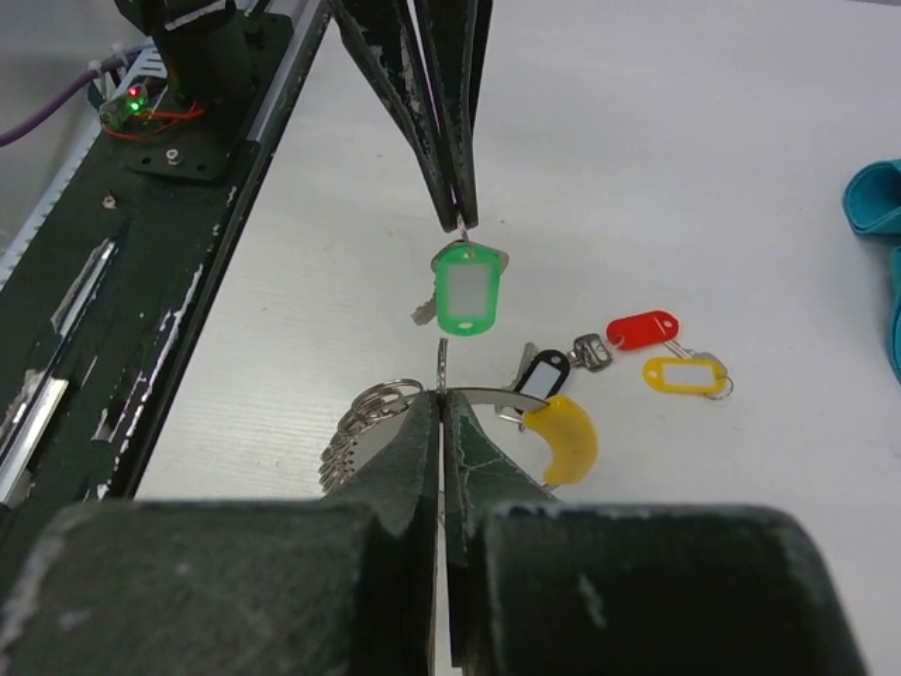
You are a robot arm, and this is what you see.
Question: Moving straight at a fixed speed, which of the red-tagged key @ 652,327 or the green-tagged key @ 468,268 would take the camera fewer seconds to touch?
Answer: the green-tagged key

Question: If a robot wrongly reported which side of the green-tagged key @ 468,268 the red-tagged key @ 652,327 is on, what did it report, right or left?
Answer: left

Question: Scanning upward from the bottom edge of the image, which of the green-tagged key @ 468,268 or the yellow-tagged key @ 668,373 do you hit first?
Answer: the yellow-tagged key

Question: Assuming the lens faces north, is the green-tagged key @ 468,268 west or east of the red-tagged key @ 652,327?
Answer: west

